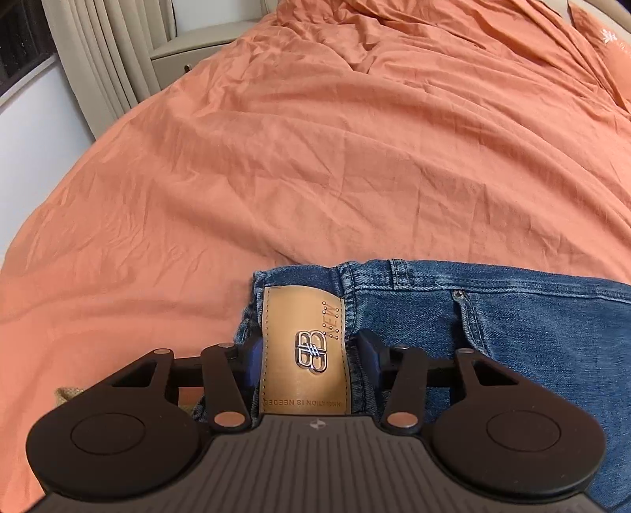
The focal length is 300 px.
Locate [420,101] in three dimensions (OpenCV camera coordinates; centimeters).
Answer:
(10.6, -16.3, 25.0)

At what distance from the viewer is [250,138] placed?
228 millimetres

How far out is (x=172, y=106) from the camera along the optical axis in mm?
271

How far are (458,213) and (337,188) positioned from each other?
0.296ft

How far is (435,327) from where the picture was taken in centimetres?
14.5

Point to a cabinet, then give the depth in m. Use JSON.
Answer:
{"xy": [196, 55], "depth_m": 0.794}

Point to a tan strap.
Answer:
(68, 394)

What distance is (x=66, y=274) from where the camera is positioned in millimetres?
163

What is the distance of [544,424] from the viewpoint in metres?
0.046

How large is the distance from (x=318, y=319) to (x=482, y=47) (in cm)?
69.2

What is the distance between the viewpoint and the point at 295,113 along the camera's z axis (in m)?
0.254

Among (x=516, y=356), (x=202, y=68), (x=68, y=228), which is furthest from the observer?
(x=202, y=68)

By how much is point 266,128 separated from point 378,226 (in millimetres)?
133

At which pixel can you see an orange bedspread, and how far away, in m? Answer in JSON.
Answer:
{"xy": [315, 157], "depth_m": 0.216}

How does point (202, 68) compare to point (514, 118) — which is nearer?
point (514, 118)

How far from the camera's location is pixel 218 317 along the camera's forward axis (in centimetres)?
15.8

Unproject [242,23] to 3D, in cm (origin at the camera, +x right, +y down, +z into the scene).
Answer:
(-28.7, -95.8, 86.0)

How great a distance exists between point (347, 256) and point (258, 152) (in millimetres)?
114

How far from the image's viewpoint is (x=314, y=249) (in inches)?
6.98

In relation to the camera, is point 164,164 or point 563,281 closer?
point 563,281
